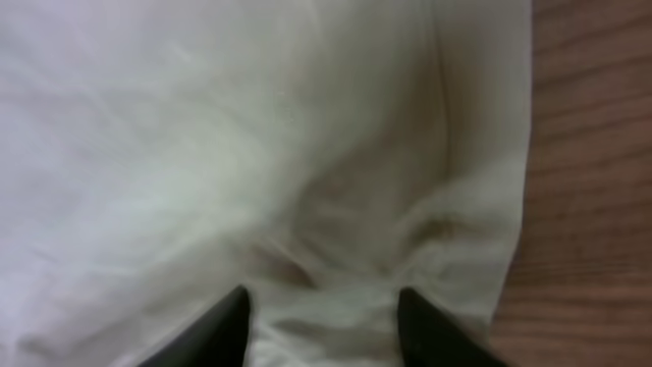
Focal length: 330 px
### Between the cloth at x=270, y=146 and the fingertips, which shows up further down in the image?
In the image, the fingertips appear further down.

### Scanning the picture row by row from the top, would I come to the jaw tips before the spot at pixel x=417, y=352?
Yes.

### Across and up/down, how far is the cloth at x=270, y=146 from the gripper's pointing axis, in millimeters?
Move 21 millimeters left and 29 millimeters up.

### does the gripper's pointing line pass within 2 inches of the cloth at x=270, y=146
Yes.

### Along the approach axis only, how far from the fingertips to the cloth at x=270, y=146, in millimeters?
55 millimeters from the fingertips.

